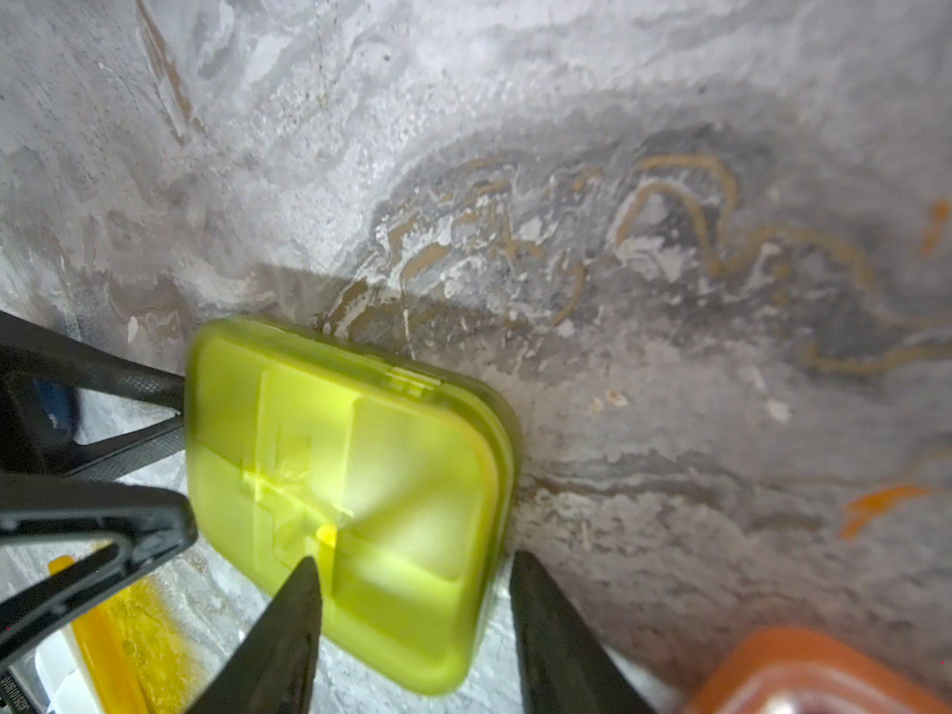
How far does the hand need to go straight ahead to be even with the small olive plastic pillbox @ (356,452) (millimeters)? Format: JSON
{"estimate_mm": 8}
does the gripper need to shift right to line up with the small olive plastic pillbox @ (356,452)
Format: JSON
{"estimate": false}
